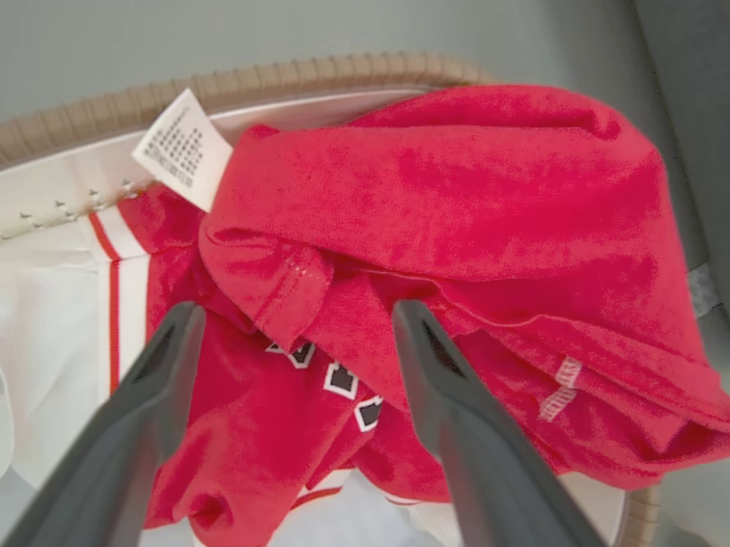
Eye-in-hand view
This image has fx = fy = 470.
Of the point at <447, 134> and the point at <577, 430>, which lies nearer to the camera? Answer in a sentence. In the comparison between the point at <447, 134> and the point at <577, 430>, the closer to the camera is the point at <447, 134>.
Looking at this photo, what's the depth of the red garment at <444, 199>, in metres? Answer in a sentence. From the viewpoint of this photo, the red garment at <444, 199> is 0.161 m away.
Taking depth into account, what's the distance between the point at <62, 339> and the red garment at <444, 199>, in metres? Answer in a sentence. The direct distance between the point at <62, 339> and the red garment at <444, 199> works out to 0.147 m.
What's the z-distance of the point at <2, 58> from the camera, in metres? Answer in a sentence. The distance between the lens and the point at <2, 58> is 0.235 m.
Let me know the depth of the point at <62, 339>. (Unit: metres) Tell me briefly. The depth at the point at <62, 339> is 0.160 m.
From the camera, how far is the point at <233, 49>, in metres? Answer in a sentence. As far as I can tell, the point at <233, 49> is 0.292 m from the camera.
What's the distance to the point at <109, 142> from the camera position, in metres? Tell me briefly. The point at <109, 142> is at a depth of 0.133 m.
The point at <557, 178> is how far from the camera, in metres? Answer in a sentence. From the viewpoint of this photo, the point at <557, 178> is 0.164 m away.
